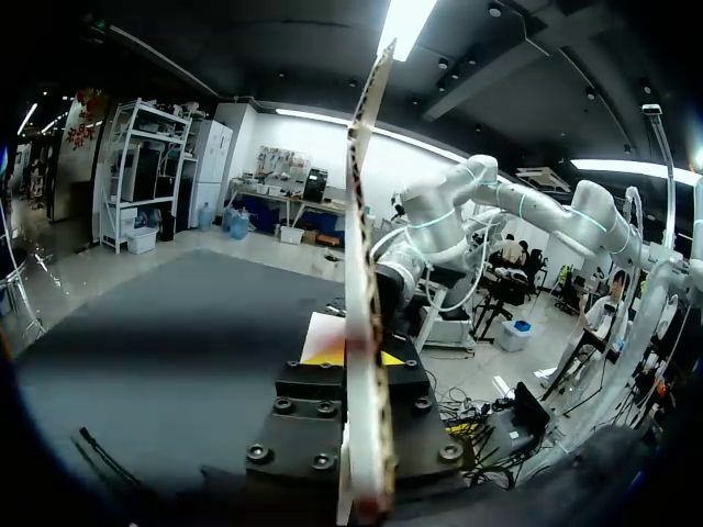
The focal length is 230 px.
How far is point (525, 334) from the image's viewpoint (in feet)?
6.156

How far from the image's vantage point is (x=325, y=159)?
4.603m

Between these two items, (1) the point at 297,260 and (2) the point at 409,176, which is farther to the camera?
(2) the point at 409,176

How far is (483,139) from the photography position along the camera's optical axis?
417.8cm

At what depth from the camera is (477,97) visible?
2.749 meters

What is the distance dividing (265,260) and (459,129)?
183.43 inches

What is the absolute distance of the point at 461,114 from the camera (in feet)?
11.816

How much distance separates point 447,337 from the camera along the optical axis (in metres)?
1.744

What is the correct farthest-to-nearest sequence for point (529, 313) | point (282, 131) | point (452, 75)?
point (282, 131)
point (529, 313)
point (452, 75)

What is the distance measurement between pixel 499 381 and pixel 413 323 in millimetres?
948

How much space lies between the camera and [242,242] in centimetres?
338.1

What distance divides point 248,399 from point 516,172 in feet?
18.966

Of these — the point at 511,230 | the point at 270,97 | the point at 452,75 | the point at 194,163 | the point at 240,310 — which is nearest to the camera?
the point at 240,310

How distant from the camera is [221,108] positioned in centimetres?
363.3

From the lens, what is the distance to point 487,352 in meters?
1.850

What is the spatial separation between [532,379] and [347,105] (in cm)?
521.1

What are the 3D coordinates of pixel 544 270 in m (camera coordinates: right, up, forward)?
(5.246, -0.360, 4.789)

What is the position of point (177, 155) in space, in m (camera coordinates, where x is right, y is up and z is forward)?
(-2.655, 1.543, 2.493)

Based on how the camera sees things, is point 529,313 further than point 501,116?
Yes

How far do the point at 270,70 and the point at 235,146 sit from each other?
5.638 ft

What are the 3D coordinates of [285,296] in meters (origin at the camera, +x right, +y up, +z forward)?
(-0.164, -0.094, 0.534)

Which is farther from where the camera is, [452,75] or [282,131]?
[282,131]

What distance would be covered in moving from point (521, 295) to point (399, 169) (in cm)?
354.1
